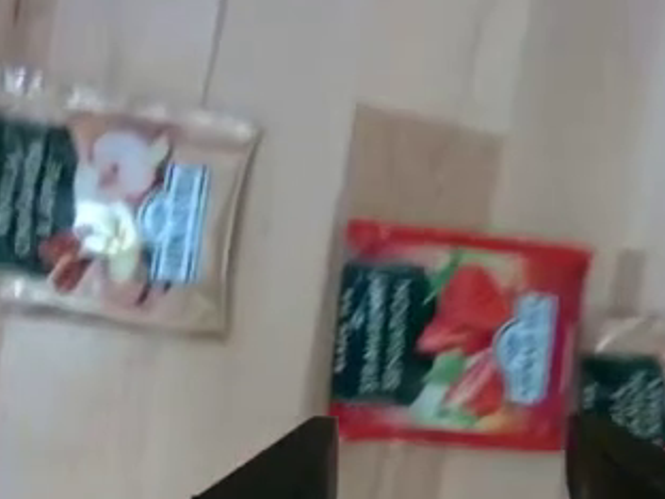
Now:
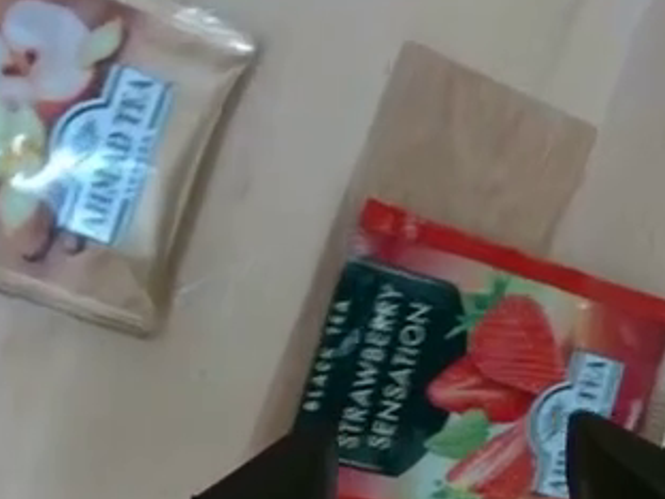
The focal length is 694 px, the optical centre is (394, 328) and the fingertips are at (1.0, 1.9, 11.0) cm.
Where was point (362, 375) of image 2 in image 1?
[370, 342]
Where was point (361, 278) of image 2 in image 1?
[355, 274]
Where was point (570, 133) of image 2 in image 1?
[485, 143]
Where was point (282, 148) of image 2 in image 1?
[287, 195]
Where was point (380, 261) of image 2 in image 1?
[366, 260]
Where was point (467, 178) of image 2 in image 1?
[417, 190]
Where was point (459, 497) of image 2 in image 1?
[455, 413]
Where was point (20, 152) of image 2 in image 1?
[119, 234]
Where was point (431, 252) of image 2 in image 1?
[401, 247]
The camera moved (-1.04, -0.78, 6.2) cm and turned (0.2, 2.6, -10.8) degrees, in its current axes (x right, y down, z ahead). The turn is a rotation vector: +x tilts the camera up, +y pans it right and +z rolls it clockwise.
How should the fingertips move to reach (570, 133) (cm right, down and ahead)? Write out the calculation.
Match in image 1: (485, 143)
Lens distortion: small
Corrected for the turn = (485, 143) rotated by (-0.2, -2.6, 10.8) degrees = (486, 164)
Parallax in x = 486 - 570 = -84 px
Pixels from centre = 486 - 394 = 92 px
Depth = (focal length * move right - pixels from centre * move ahead) / parallax = (694 * (-1.04) - 92 * 6.2) / (-84) = (-721.76 - 570.4) / (-84) = -1292.16 / (-84) = 15.4 cm
Right of the camera = (x - centre x) * depth / focal length = (570 - 394) * 15.4 / 694 = 3.9 cm
Down from the camera = (y - centre y) * depth / focal length = (133 - 328) * 15.4 / 694 = -4.3 cm
From the fingertips = (right, down, depth) - fingertips = (3.9, -4.3, 15.4) - (1.0, 1.9, 11.0) = (2.9, -6.2, 4.4) cm
Between the fingers? no
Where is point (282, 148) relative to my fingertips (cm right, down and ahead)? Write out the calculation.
Match in image 1: (287, 195)
Lens distortion: small
Corrected for the turn = (287, 195) rotated by (-0.2, -2.6, 10.8) degrees = (282, 176)
Parallax in y = 176 - 148 = 28 px
Pixels from centre = 176 - 328 = -152 px
Depth = (focal length * move down - pixels from centre * move ahead) / parallax = (694 * (-0.78) - (-152) * 6.2) / 28 = (-541.32 - (-942.4)) / 28 = 401.08 / 28 = 14.3 cm
Right of the camera = (x - centre x) * depth / focal length = (282 - 394) * 14.3 / 694 = -2.3 cm
Down from the camera = (y - centre y) * depth / focal length = (148 - 328) * 14.3 / 694 = -3.7 cm
From the fingertips = (right, down, depth) - fingertips = (-2.3, -3.7, 14.3) - (1.0, 1.9, 11.0) = (-3.3, -5.6, 3.3) cm
Between the fingers? no
